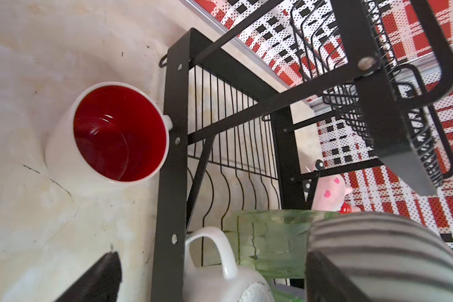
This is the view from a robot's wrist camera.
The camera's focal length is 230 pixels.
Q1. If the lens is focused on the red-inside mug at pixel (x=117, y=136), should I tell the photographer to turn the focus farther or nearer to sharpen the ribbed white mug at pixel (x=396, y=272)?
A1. Nearer.

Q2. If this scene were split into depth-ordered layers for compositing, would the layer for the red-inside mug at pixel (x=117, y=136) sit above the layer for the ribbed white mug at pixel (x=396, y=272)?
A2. No.

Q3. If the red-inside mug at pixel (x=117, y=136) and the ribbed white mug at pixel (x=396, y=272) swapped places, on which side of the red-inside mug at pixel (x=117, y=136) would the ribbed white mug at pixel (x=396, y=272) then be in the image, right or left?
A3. Left.

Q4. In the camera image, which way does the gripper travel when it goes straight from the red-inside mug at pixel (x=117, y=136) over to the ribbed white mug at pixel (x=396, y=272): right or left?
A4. Right.

